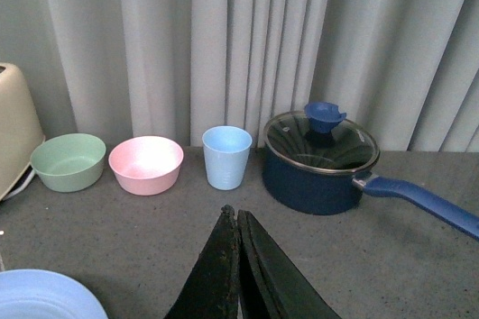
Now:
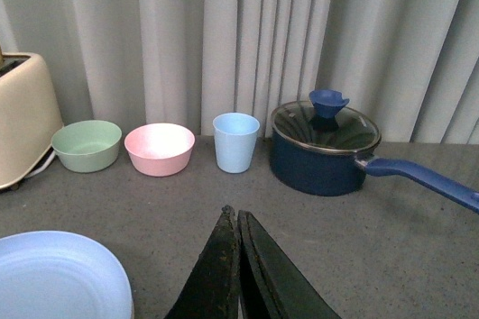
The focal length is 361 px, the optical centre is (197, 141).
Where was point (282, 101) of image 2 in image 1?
[276, 110]
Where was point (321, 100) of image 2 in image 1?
[317, 114]
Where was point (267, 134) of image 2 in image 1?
[260, 144]
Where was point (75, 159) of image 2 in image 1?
[56, 179]
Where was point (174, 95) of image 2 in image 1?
[161, 106]
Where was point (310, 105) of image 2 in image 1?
[305, 117]
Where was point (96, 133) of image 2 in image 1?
[78, 149]
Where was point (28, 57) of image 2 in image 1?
[3, 68]
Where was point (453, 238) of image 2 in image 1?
[455, 261]
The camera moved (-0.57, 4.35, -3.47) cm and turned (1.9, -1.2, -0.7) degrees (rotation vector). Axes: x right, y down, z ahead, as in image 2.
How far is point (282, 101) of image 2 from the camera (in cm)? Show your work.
Match in image 1: (276, 110)
Lens distortion: small
Corrected for the turn = (276, 110) rotated by (-1.9, 1.2, 0.7) degrees = (284, 123)
Parallax in y = 123 - 101 = 22 px
Pixels from centre = 123 - 141 = -18 px
Depth = (focal length * move down - pixels from centre * move ahead) / parallax = (361 * 4.35 - (-18) * (-3.47)) / 22 = (1570.35 - 62.46) / 22 = 1507.89 / 22 = 68.5 cm
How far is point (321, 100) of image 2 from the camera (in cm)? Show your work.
Match in image 1: (317, 114)
Lens distortion: small
Corrected for the turn = (317, 114) rotated by (-1.9, 1.2, 0.7) degrees = (325, 127)
Parallax in y = 127 - 100 = 27 px
Pixels from centre = 127 - 141 = -14 px
Depth = (focal length * move down - pixels from centre * move ahead) / parallax = (361 * 4.35 - (-14) * (-3.47)) / 27 = (1570.35 - 48.58) / 27 = 1521.77 / 27 = 56.4 cm
